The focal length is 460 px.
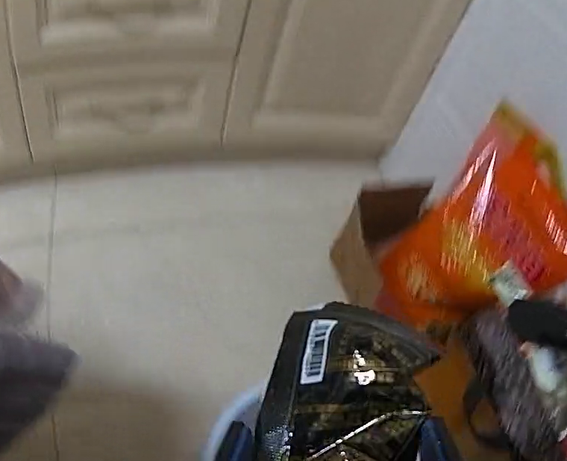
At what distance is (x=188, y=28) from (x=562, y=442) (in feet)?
2.878

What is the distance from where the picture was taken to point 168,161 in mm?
991

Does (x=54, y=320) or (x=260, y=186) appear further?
(x=260, y=186)

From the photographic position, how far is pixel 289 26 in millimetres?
790

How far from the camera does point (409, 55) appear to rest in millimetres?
895

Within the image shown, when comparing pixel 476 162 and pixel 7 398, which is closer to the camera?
pixel 7 398

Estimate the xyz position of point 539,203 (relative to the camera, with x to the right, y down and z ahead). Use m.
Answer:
(0.397, -0.056, 0.643)

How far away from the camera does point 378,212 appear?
0.884 m

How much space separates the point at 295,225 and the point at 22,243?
1.905 feet

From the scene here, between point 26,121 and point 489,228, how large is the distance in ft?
2.845

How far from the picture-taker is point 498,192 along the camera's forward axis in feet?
2.252

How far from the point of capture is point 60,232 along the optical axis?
858 mm

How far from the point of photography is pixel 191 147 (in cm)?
97.8

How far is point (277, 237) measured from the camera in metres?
0.967

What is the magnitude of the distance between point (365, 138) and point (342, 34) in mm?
311

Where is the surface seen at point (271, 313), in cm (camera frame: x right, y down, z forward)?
(-2.4, 15.4, 84.8)

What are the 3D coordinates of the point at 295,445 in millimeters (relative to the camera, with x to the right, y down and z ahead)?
(2, 55, 109)

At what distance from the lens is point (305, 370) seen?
12.3 centimetres

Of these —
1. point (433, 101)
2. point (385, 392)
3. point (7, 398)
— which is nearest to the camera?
point (385, 392)

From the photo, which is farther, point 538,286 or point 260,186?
point 260,186

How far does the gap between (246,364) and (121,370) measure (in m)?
0.220

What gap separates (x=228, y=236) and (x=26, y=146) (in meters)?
0.474

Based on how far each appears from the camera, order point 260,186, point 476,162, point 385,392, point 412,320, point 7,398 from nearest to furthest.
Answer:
point 385,392 < point 7,398 < point 476,162 < point 412,320 < point 260,186
